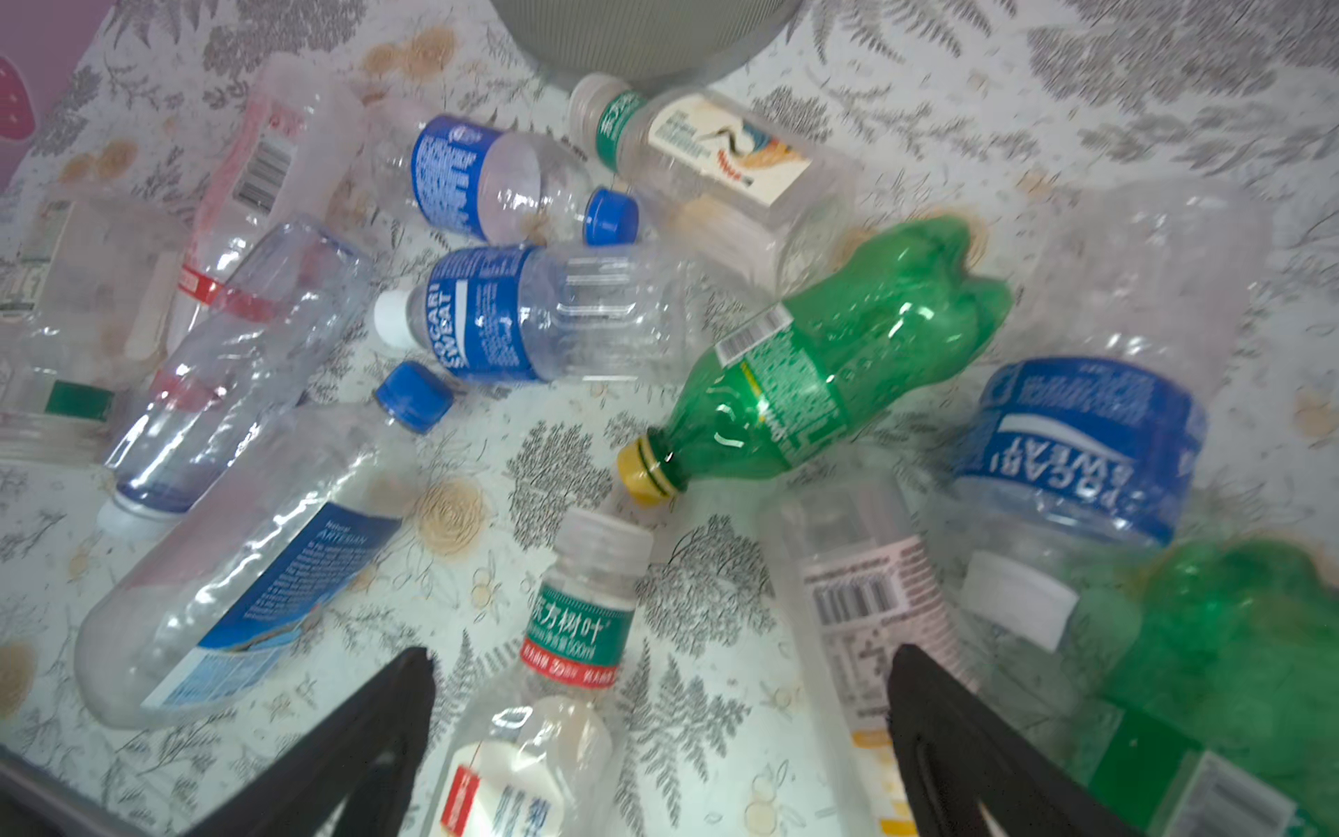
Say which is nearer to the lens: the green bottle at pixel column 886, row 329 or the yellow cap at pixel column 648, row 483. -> green bottle
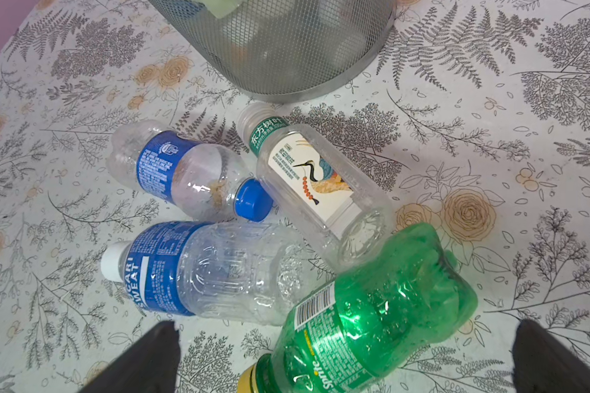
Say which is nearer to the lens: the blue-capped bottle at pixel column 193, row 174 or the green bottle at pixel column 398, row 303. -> green bottle
